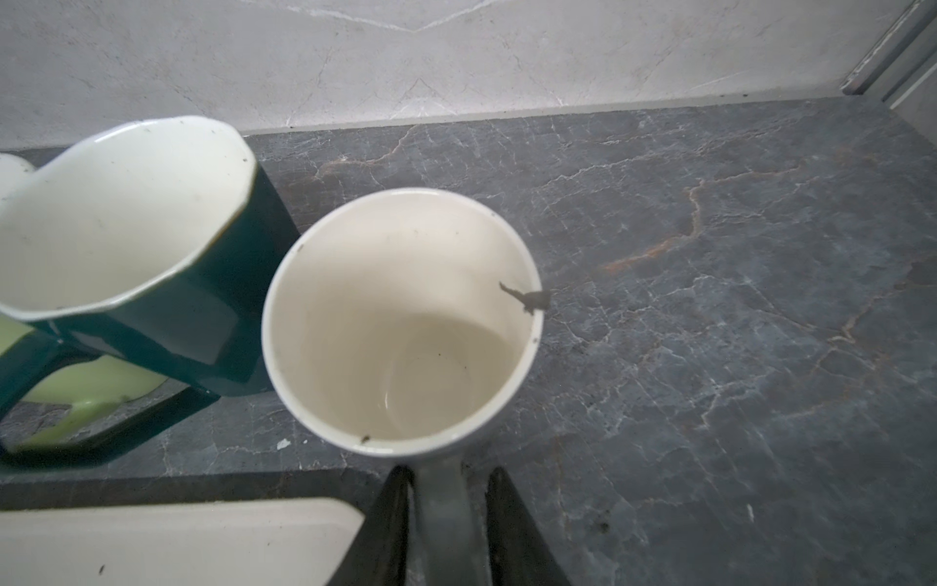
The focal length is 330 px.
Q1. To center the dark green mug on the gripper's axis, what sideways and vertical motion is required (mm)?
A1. 126 mm to the left and 48 mm up

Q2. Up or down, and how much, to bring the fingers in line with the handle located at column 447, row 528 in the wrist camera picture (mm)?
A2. 2 mm down

